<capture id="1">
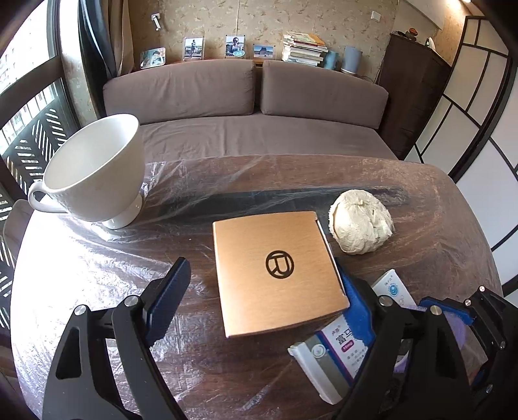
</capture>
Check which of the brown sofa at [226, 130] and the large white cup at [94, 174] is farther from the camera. The more distant is the brown sofa.
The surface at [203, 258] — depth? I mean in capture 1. Estimated at 5.2 inches.
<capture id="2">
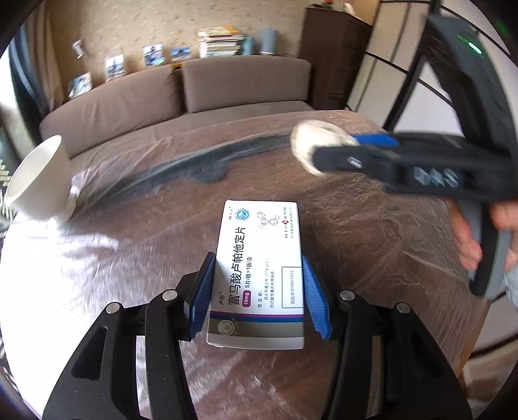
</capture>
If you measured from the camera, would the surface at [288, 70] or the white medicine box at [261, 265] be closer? The nearer one is the white medicine box at [261, 265].
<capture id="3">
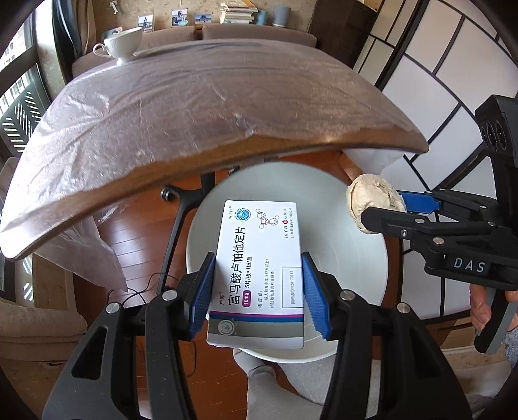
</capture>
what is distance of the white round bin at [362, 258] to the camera Roughly 11.4 inches from the viewpoint.
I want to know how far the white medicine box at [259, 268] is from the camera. Its depth is about 4.2 inches.
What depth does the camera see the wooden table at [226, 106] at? Approximately 7.5 inches.
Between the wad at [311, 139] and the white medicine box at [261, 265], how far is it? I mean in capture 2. 3.8 inches
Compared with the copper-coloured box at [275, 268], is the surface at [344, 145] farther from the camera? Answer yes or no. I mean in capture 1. yes
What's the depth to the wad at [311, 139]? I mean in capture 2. It's about 5.4 inches away.
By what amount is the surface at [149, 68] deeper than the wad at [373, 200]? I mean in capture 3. Around 3.9 inches deeper.
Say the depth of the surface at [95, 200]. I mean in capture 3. It's roughly 4.7 inches from the lens.
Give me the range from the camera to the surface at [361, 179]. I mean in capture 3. 6.0 inches from the camera.
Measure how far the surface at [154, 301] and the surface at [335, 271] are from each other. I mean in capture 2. Around 5.1 inches, point to point.
